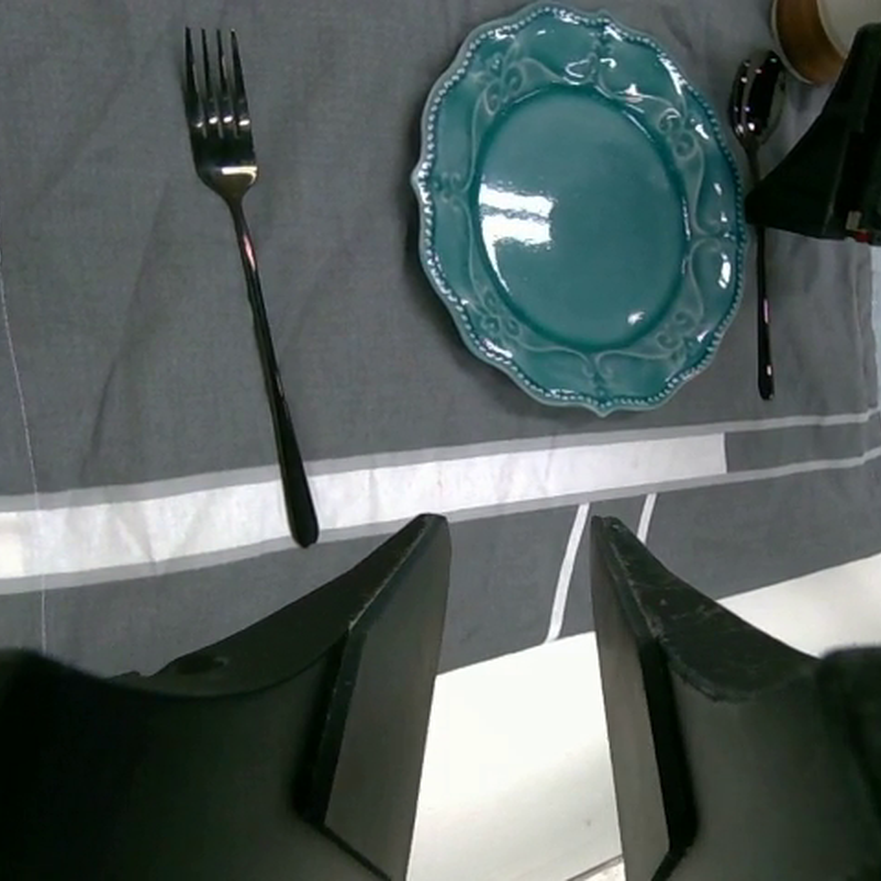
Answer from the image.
In the direction the gripper is pointing, how far off is the cloth at pixel [107, 390]? (Unit: centimeters) Format: JSON
Answer: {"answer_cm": 11.1}
Give the lateral move that would center the gripper on the fork at pixel [217, 118]. (Unit: centimeters) Format: JSON Use signs: + is left.
Answer: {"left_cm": 12.5}
How far is the teal plate at pixel [577, 184] from where the picture was taken? (Unit: centimeters) Format: JSON
Answer: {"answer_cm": 37.8}
What is the fingertip distance to the black spoon at pixel [755, 109]? (Unit: centimeters) Format: JSON
Answer: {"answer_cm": 39.0}
Is the teal plate at pixel [577, 184] on the gripper's line, within 3 cm? Format: JSON
Answer: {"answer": false}
Is the gripper more to the left than the cloth at pixel [107, 390] is? Format: JSON
Answer: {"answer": false}
